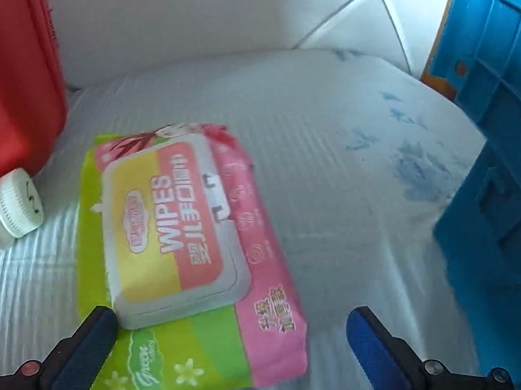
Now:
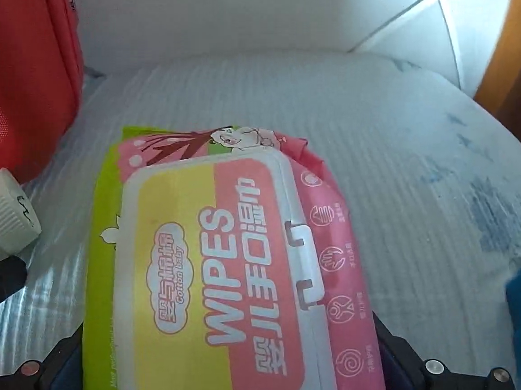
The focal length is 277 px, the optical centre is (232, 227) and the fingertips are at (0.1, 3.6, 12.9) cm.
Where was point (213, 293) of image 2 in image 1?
[161, 223]
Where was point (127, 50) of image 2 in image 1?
[102, 65]
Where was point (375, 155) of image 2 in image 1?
[304, 132]
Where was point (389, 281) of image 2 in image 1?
[313, 224]
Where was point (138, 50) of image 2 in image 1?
[111, 64]
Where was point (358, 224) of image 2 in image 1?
[286, 186]
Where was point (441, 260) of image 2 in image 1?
[362, 207]
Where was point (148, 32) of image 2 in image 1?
[118, 49]
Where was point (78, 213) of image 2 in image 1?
[72, 199]
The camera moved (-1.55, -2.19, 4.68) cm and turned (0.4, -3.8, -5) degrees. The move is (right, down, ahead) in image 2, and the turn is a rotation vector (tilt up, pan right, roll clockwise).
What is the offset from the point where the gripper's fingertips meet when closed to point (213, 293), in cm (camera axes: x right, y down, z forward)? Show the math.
Same point in image 1: (161, 223)
Lens distortion: small
Corrected for the turn = (161, 223) rotated by (-0.4, 3.8, 5) degrees = (181, 220)
Shift in y = 220 − 293 = -73 px
Pixels from centre = 220 − 227 = -7 px
Depth = (focal length × move down − pixels from centre × move ahead) / shift = (277 × (-2.19) − (-7) × 4.68) / (-73) = (-606.63 − (-32.76)) / (-73) = -573.87 / (-73) = 7.9 cm
Right of the camera = (x − centre x) × depth / focal length = (213 − 232) × 7.9 / 277 = -0.5 cm
Down from the camera = (y − centre y) × depth / focal length = (293 − 227) × 7.9 / 277 = 1.9 cm
Offset = (right, down, depth) − fingertips = (-0.5, 1.9, 7.9) − (0.1, 3.6, 12.9) = (-0.6, -1.7, -5.0) cm
Between the fingers? no
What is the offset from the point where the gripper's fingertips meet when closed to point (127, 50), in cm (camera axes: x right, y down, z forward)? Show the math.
Same point in image 1: (102, 65)
Lens distortion: too large to triangulate
Estimated depth ≈ 22.5 cm
Right of the camera ≈ -10.7 cm
Down from the camera ≈ -18.0 cm
Offset = (right, down, depth) − fingertips = (-10.7, -18.0, 22.5) − (0.1, 3.6, 12.9) = (-10.8, -21.6, 9.6) cm
Between the fingers? no
